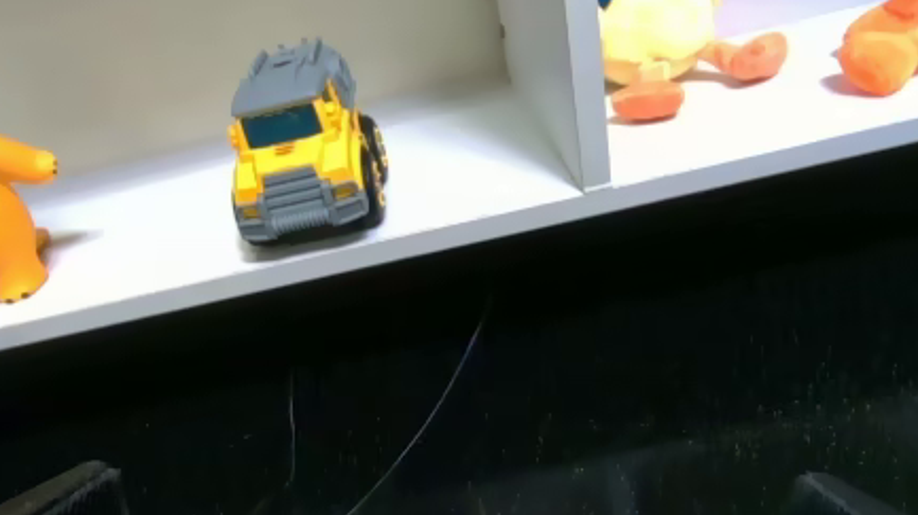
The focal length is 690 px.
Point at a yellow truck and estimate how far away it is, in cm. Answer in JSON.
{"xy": [304, 145], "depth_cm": 28.9}
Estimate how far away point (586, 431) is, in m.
0.309
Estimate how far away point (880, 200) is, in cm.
41.0
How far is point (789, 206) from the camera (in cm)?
42.6
